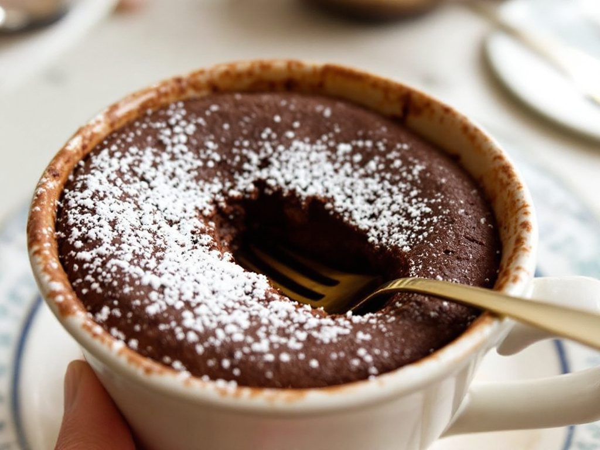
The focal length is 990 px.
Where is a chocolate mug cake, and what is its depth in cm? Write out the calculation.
Location: (280, 192)
Opposite edges: (55, 231), (500, 246)
Size in pixels = √((500 − 55)² + (246 − 231)²) = 445 px
Actual size ≈ 8.4 cm
Distance = focal length × actual size / size in pixels = 990 × 8.4 / 445 = 18.7 cm
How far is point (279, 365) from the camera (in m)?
0.159
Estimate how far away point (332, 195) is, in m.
0.197
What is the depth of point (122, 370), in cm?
15.5
